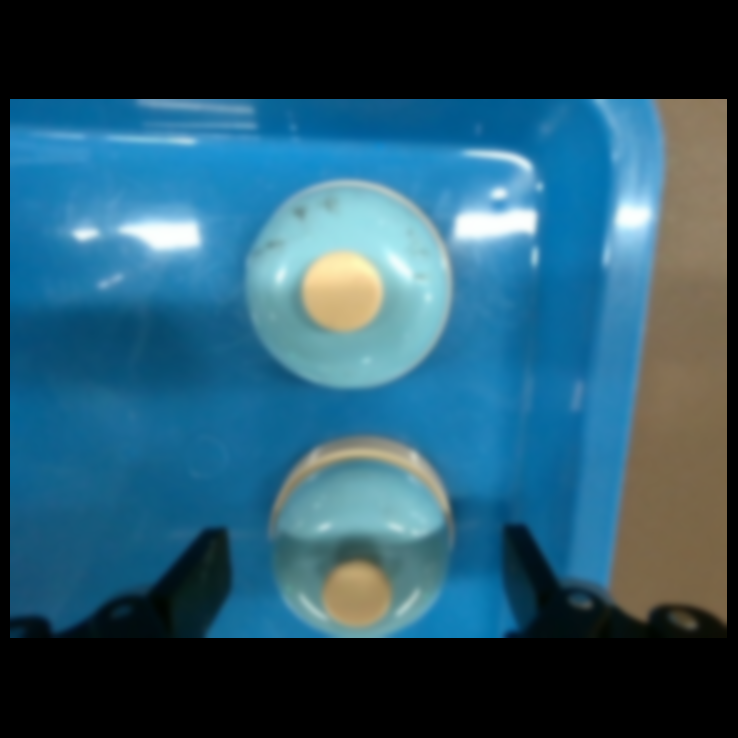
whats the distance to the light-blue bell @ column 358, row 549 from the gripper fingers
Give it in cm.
3.1
